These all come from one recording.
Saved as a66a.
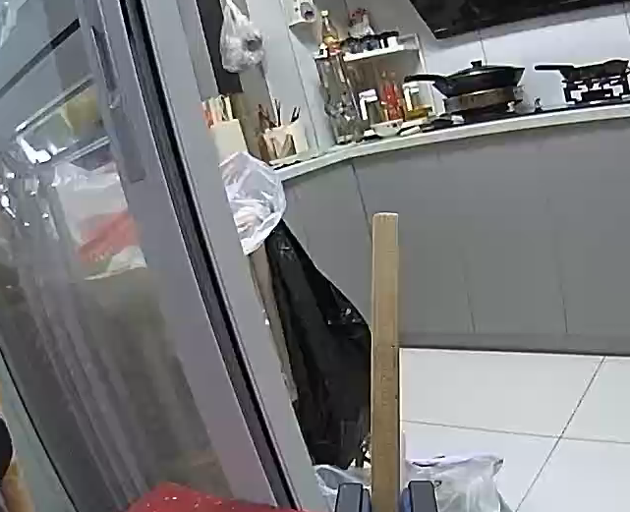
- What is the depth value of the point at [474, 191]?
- 6.2 ft
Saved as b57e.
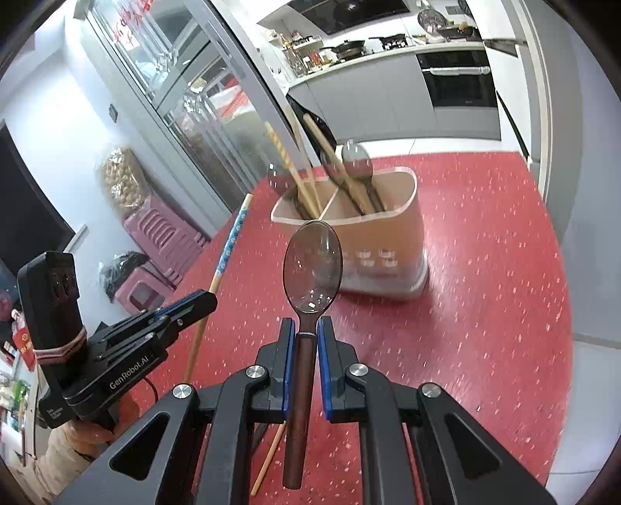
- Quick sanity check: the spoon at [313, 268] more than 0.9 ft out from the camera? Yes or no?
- no
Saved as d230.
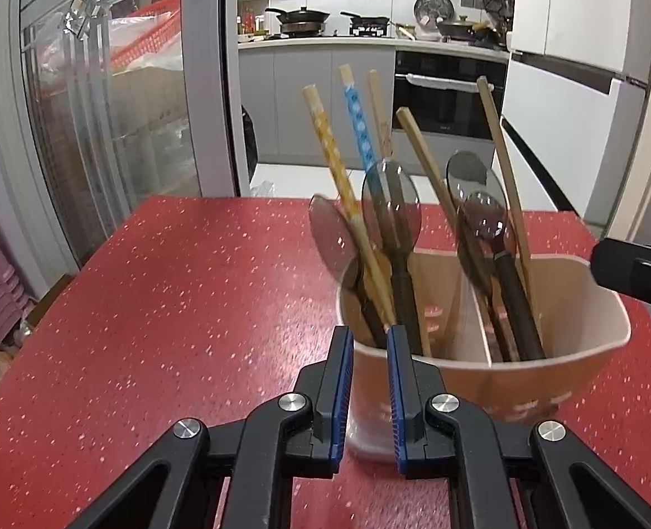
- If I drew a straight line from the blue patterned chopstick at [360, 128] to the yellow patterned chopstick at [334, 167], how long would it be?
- 0.1 ft
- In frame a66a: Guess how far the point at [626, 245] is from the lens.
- 5.3 ft
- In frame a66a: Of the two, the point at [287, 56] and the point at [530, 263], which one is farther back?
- the point at [287, 56]
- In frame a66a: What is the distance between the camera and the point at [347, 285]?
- 7.3 ft
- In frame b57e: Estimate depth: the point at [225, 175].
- 3.6 ft
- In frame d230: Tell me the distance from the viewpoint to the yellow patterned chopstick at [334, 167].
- 0.6 ft
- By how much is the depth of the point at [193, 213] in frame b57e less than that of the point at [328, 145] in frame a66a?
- 3.3 ft
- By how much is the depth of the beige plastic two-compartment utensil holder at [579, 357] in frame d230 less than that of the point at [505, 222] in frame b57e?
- 0.4 ft
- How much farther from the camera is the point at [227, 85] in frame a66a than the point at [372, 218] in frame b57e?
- 7.2 ft
